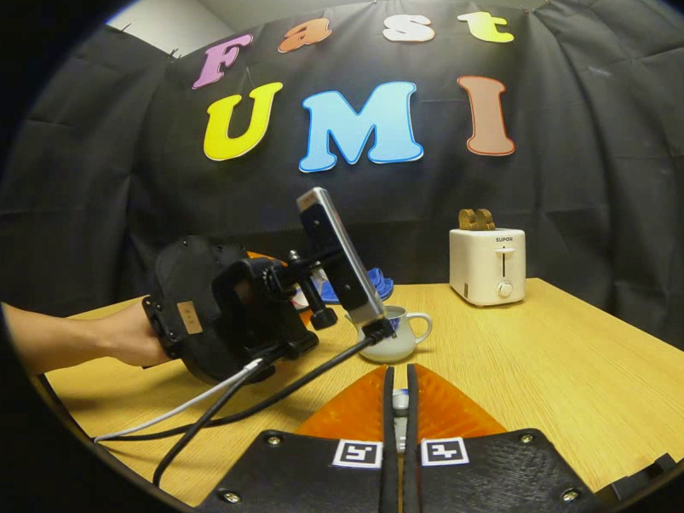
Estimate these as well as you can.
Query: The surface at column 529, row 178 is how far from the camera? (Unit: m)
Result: ~0.607 m
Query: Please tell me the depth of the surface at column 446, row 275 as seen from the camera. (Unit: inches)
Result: ~27.7 in
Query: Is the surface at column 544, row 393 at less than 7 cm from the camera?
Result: no
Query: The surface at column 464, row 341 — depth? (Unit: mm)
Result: ~342 mm
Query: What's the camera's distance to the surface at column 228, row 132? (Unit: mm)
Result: ~790 mm
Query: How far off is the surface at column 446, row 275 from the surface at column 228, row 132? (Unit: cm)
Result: ~87.6 cm
